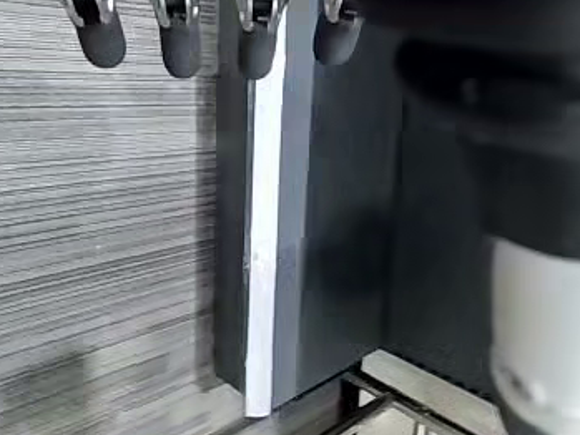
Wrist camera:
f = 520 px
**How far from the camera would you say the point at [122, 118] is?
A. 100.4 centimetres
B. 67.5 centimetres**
B. 67.5 centimetres

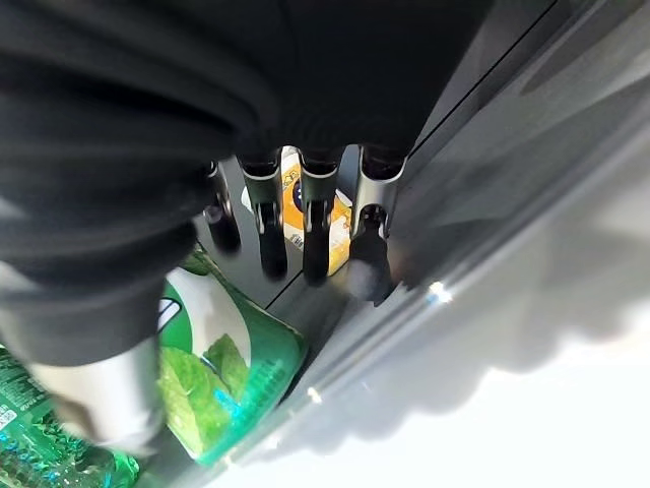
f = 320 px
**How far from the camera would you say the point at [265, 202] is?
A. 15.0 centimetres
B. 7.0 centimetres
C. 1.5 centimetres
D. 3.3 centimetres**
A. 15.0 centimetres

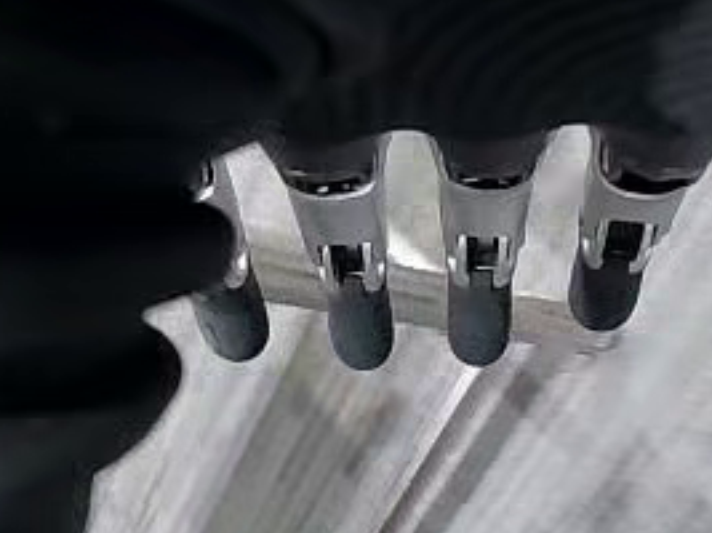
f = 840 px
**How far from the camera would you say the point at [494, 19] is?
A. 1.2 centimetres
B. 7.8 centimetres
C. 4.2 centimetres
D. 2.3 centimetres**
B. 7.8 centimetres

